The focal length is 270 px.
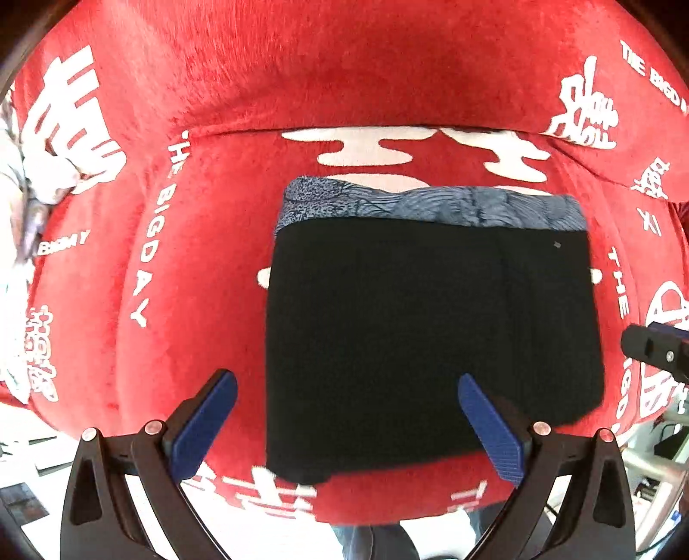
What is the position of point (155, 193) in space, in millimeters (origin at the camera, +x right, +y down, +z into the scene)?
(-275, -144, 290)

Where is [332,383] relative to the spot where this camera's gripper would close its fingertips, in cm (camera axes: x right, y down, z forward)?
(-0.8, 1.6, 1.3)

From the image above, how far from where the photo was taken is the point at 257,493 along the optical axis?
0.663 feet

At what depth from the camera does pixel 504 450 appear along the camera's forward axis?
6.5 cm

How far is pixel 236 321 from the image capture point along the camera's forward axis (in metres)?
0.226

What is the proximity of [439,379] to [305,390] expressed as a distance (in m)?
0.078

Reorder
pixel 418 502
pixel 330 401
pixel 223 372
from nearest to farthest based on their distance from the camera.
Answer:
pixel 223 372 < pixel 330 401 < pixel 418 502

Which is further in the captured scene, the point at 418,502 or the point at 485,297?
the point at 418,502

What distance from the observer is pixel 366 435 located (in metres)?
0.139

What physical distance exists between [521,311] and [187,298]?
0.289m

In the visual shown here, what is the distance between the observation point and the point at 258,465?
20.2 centimetres

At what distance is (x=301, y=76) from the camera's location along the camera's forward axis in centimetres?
21.5

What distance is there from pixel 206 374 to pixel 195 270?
0.105 meters

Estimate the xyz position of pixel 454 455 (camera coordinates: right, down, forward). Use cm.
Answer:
(6.9, 10.3, 13.6)

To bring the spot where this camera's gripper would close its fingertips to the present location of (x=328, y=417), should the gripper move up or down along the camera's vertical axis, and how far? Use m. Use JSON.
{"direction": "down", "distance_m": 0.036}

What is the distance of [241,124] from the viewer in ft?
0.889

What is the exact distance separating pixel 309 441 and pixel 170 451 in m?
0.097

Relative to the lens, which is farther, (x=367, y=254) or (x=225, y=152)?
(x=225, y=152)

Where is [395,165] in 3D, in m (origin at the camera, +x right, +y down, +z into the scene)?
(0.052, -0.138, 0.260)

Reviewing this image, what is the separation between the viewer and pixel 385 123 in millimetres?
270

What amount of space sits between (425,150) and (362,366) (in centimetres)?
25.0

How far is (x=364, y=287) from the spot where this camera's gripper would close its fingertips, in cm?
4.5

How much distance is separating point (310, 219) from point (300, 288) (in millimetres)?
44

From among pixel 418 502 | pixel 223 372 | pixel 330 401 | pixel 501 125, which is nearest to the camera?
pixel 223 372

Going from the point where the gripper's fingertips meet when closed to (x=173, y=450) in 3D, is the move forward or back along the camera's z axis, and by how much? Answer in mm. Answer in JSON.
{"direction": "back", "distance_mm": 73}

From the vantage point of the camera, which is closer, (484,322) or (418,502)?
(484,322)

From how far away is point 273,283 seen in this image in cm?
16.1
